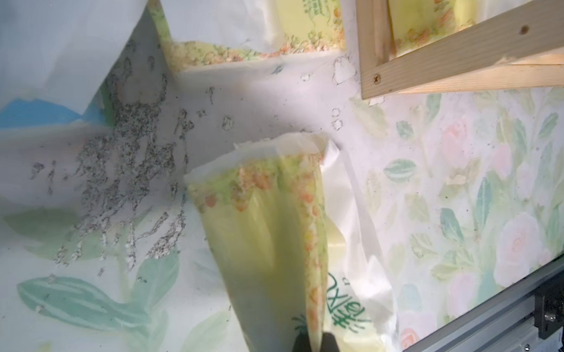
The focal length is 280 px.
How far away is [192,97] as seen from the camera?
0.574 feet

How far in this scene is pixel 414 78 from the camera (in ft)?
0.538

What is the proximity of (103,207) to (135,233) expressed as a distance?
0.022m

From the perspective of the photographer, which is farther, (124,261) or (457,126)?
(457,126)

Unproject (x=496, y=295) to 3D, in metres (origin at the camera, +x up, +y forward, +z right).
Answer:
(-0.138, 0.306, 0.264)

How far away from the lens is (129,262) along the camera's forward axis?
0.572 feet

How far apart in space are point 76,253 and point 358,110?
0.200 meters

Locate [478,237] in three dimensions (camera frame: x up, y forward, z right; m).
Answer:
(-0.063, 0.278, 0.216)

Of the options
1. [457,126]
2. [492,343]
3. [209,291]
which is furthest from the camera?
[492,343]

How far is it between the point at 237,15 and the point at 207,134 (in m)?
0.072

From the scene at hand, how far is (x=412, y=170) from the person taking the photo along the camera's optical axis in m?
0.237

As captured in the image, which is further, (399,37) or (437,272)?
(437,272)

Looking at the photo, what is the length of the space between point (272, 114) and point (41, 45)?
0.393 feet

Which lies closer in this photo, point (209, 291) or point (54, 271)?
point (54, 271)

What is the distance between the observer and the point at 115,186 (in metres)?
0.168

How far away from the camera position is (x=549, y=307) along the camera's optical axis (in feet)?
1.063

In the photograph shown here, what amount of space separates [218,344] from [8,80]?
177mm

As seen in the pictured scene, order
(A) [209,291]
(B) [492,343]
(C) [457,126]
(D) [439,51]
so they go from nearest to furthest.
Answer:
1. (D) [439,51]
2. (A) [209,291]
3. (C) [457,126]
4. (B) [492,343]

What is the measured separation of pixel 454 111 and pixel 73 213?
0.299 m

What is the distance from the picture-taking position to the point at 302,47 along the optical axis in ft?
0.475

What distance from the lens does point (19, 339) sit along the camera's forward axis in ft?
0.533

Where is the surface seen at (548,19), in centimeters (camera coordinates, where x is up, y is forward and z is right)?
(5.7, 9.6, 10.3)

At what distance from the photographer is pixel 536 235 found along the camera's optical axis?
316mm
